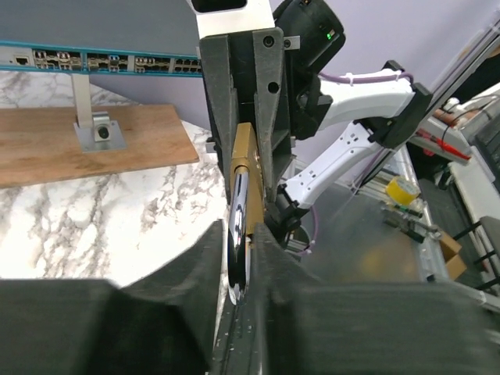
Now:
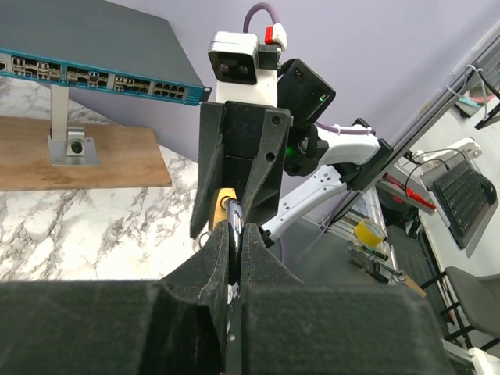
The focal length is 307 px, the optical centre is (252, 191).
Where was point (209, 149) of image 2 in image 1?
moved
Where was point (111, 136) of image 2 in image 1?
[134, 116]
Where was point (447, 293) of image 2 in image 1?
[481, 242]
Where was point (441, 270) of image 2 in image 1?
[475, 220]
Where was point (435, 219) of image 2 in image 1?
[468, 170]
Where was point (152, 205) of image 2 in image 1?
[183, 182]
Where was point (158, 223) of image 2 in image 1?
[191, 200]
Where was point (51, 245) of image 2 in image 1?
[95, 231]
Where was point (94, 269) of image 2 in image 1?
[138, 250]
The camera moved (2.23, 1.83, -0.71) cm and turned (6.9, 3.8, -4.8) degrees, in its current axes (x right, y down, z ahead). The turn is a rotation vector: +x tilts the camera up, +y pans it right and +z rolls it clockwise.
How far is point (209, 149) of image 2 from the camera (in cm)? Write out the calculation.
In image 1: it moved, so can't triangulate
Depth ~ 27.1 cm
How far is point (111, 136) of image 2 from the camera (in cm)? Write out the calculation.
In image 1: (134, 116)
Lens distortion: small
Without the rotation = (134, 116) rotated by (-6.9, -3.8, 4.8) degrees = (118, 142)
Shift in x = 118 - 111 = 7 px, too small to triangulate
Depth ~ 81.9 cm
